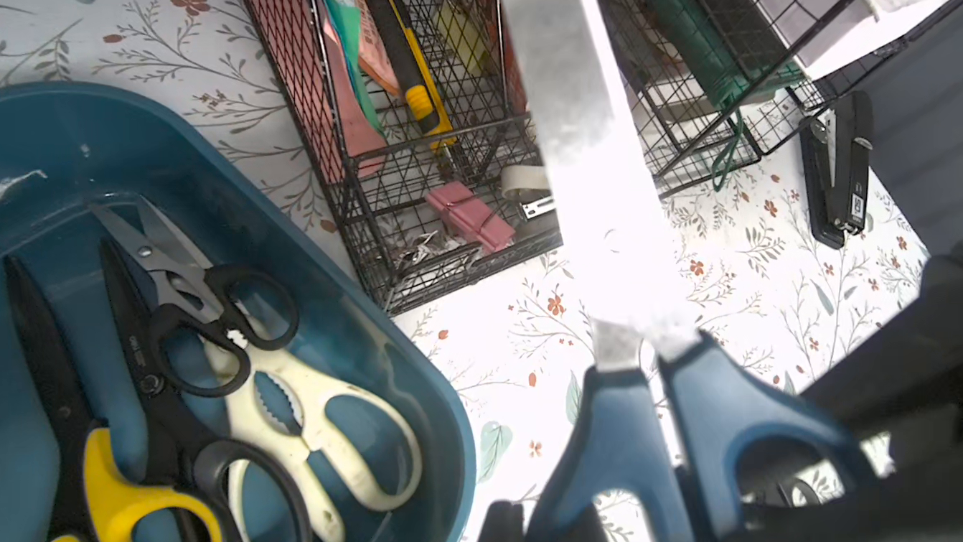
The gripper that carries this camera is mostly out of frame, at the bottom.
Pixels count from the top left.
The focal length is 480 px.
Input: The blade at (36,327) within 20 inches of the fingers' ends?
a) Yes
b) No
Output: a
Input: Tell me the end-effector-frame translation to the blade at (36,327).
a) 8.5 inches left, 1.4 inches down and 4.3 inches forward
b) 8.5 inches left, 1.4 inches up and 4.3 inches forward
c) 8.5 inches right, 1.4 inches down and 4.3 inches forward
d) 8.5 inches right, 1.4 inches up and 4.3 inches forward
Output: a
